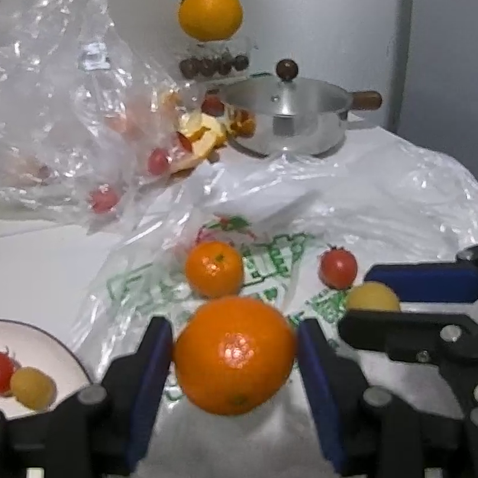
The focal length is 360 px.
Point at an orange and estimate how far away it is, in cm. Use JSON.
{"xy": [235, 352], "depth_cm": 10.6}
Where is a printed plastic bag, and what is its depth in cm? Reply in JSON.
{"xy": [48, 115], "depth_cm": 28.4}
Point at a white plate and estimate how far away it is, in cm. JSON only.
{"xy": [54, 358], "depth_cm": 18.4}
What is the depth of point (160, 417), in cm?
18.3
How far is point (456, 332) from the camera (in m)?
0.099
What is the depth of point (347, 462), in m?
0.063
